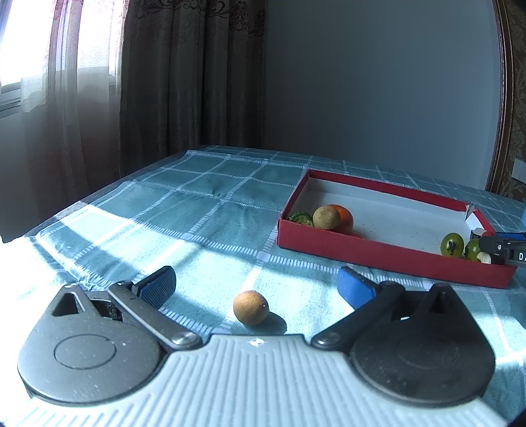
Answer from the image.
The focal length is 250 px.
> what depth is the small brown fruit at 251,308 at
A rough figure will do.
0.16 m
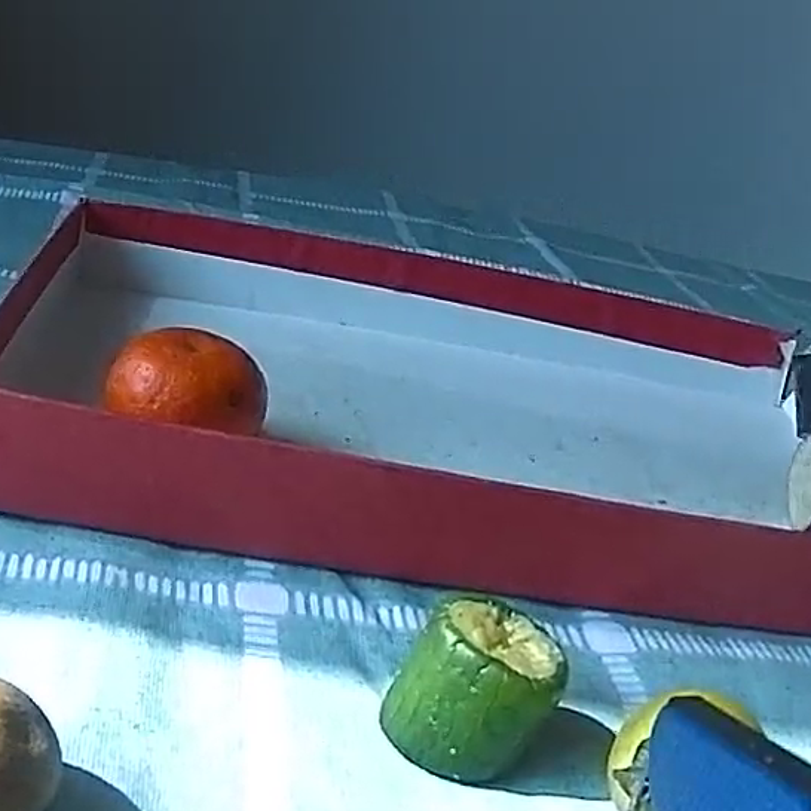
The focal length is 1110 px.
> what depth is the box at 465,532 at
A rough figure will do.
0.27 m
